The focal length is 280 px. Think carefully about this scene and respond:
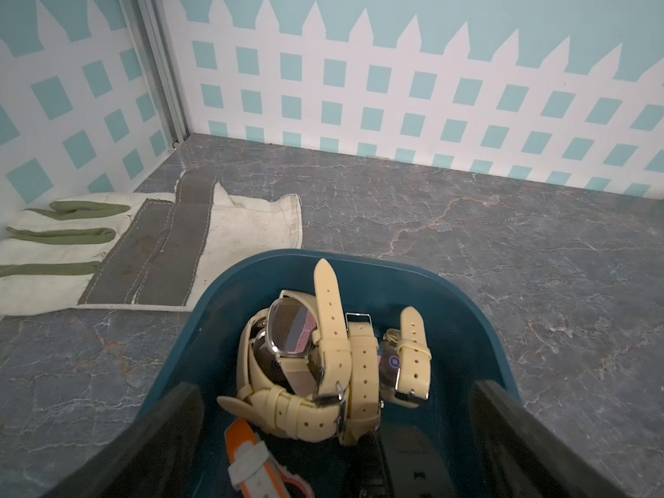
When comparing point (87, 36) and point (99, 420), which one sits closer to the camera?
point (99, 420)

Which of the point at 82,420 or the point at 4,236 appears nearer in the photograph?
the point at 82,420

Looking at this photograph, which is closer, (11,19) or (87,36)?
(11,19)

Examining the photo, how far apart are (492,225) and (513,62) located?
0.649 ft

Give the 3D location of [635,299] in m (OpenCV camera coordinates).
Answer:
(0.294, 0.046, 0.273)

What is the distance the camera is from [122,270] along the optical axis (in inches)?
9.22

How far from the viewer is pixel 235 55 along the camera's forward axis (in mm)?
376

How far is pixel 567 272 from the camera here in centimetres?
28.9

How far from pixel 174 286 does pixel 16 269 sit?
12.0cm

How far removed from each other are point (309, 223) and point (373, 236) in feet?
0.230

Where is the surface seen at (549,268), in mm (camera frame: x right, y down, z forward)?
(224, 18, 290)

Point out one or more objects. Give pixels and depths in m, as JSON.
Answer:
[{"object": "glove", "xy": [121, 249], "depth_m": 0.248}]

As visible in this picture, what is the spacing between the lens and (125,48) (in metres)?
0.336

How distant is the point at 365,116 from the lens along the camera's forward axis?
41.0 centimetres

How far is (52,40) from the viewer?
25.7cm

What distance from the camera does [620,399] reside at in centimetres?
20.6

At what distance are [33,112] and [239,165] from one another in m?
0.190

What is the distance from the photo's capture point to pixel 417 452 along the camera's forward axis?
10.7 centimetres
